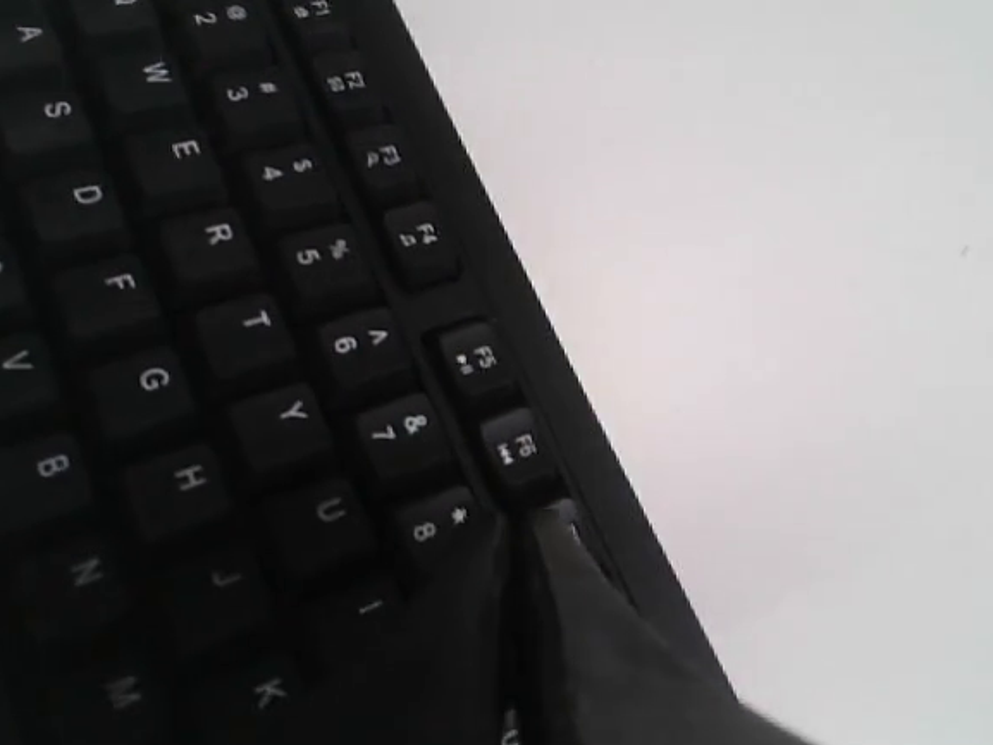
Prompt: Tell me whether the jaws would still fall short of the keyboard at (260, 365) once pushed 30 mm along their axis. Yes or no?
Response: Yes.

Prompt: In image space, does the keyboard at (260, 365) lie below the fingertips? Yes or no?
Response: No.

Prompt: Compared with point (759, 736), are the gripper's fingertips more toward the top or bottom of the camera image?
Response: Top.

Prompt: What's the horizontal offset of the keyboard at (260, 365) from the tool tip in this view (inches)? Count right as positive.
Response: -2

